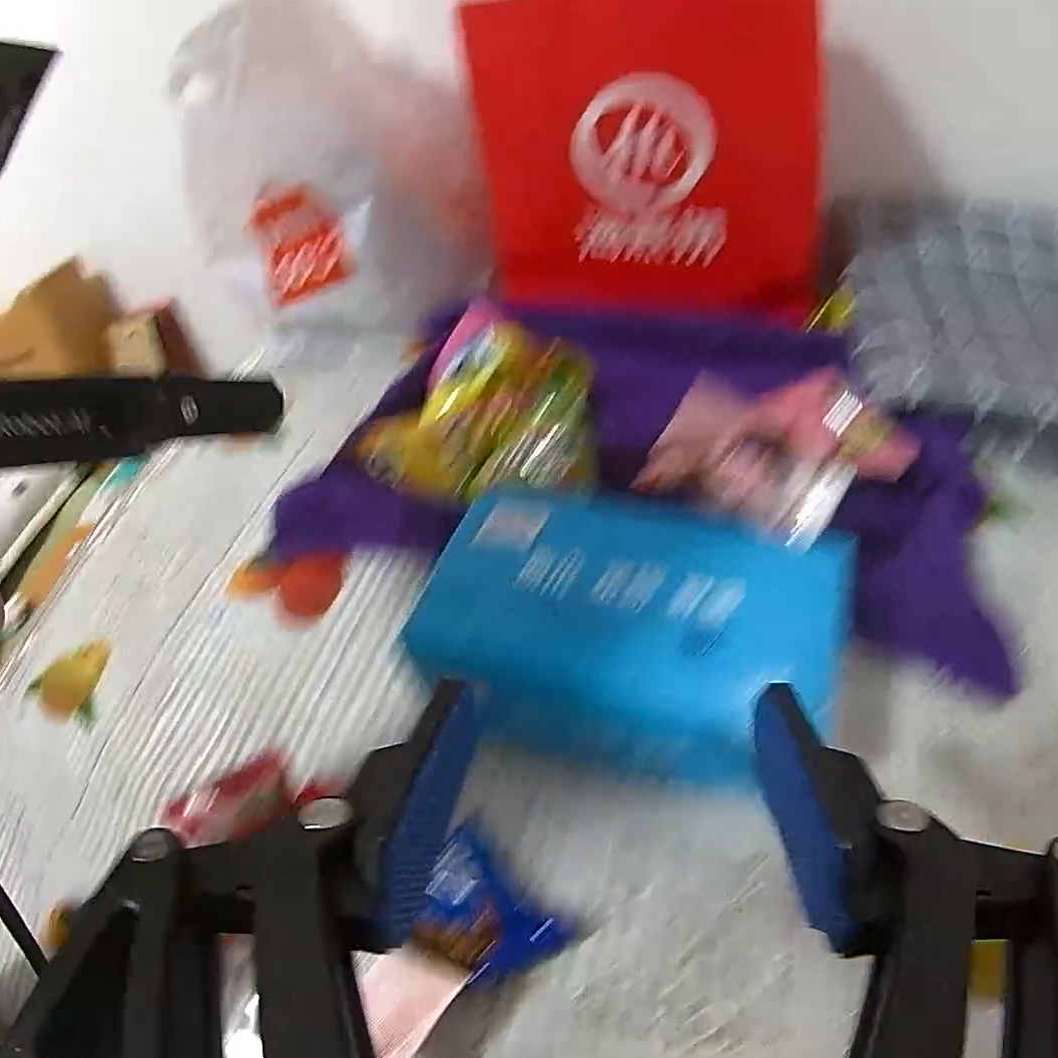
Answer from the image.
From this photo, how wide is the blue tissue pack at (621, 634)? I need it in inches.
4.1 inches
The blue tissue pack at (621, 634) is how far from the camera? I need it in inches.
8.1 inches
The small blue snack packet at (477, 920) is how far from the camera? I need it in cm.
18.0 centimetres
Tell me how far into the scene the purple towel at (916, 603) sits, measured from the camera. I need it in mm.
237 millimetres
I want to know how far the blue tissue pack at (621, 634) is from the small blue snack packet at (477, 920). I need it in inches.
4.5 inches
